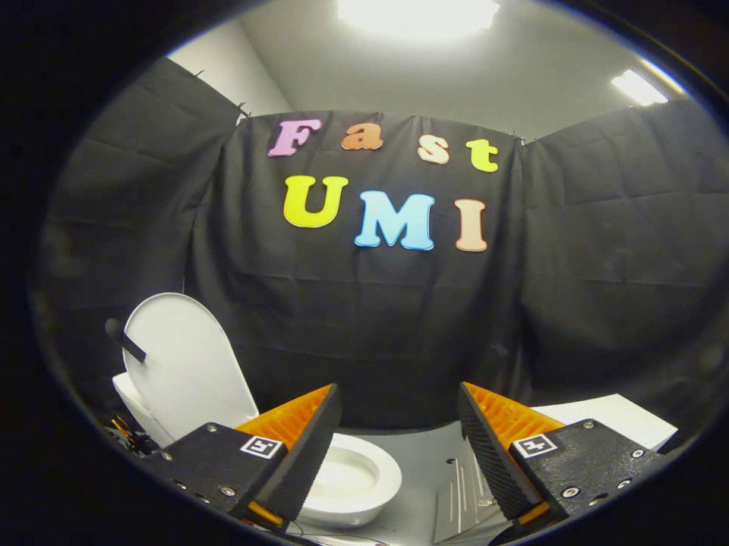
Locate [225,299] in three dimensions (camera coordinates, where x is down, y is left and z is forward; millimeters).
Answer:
(144, 734, 1149)

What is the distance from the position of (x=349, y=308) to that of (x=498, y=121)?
194.2 cm

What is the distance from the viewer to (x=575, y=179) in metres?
0.719

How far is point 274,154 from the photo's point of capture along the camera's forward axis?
3.956 ft

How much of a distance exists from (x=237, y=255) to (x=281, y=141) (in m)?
0.784

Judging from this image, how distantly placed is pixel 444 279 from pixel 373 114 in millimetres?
1224

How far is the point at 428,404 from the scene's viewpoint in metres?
1.100

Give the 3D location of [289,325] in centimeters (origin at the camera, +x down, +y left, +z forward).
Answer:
(28.0, 36.3, 112.6)

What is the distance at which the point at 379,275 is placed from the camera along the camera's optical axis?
112.3cm

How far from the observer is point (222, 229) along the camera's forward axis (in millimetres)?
1134

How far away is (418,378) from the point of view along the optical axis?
1097 millimetres

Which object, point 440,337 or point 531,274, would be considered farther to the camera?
point 440,337

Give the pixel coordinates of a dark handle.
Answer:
[124, 340]

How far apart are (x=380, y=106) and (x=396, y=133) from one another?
96.3cm

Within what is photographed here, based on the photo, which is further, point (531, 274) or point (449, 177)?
point (449, 177)

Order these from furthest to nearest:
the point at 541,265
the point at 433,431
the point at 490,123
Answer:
the point at 490,123
the point at 433,431
the point at 541,265

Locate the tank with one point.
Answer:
(129,397)

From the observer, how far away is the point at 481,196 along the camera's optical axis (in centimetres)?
114.3

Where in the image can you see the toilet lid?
[182, 371]

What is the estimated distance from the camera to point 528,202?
102.0 centimetres
